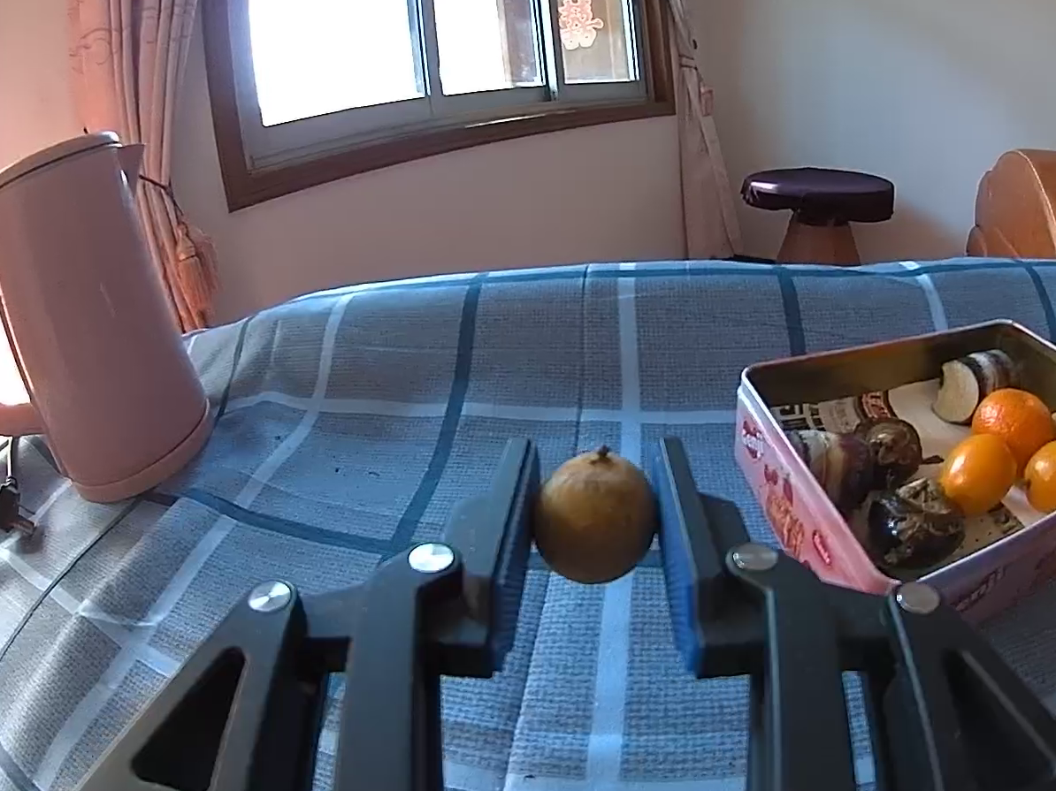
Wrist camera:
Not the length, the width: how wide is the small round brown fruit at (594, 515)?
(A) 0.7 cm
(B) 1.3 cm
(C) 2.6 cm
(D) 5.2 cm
C

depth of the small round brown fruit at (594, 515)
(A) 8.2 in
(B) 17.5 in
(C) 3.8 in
C

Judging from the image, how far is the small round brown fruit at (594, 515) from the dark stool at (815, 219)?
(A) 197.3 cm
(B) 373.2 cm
A

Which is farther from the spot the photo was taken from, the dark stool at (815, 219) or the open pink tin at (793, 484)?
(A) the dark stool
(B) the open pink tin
A

